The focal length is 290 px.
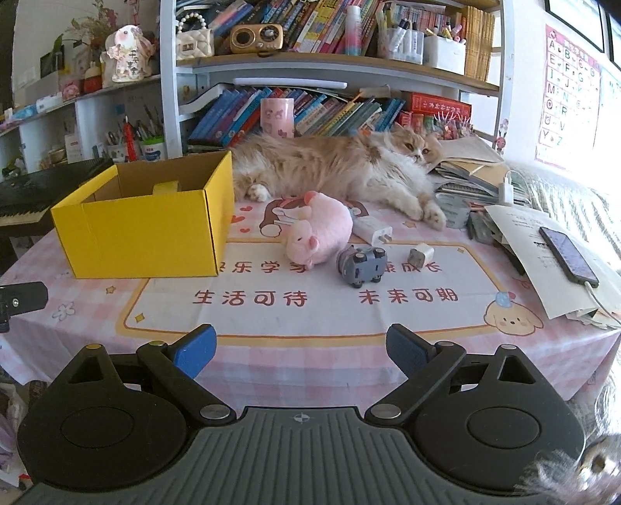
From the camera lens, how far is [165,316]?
0.30 metres

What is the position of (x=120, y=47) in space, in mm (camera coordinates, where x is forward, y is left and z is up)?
(501, 472, 559)

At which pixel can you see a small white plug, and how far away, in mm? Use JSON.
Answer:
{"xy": [420, 255], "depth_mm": 375}

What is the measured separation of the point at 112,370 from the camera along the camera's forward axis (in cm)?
6.5

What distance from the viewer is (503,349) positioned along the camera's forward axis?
0.248 feet

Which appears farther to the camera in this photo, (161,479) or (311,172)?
(311,172)

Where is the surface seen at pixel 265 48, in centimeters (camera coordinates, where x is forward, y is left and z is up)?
(58.4, 8.3, 52.4)

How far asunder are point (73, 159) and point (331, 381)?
1134 millimetres

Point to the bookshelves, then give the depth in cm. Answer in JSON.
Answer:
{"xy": [330, 58], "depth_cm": 59.5}

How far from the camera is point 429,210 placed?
19.45 inches

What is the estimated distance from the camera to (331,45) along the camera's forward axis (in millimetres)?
622

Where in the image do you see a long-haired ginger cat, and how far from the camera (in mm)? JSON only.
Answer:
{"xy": [342, 166], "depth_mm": 556}

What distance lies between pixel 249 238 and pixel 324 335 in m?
0.22

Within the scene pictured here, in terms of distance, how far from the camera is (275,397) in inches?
11.04

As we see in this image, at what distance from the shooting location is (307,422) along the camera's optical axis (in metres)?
0.05

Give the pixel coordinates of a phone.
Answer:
[566, 256]

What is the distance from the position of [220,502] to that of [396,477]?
0.03m

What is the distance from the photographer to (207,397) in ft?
0.20

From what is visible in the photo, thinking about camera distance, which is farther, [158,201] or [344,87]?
[344,87]

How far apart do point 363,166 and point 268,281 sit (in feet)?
1.11

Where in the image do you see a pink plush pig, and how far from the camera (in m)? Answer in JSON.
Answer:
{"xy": [316, 232], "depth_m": 0.354}

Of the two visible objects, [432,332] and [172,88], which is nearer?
[432,332]

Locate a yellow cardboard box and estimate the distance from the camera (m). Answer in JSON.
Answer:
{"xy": [143, 232], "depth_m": 0.313}
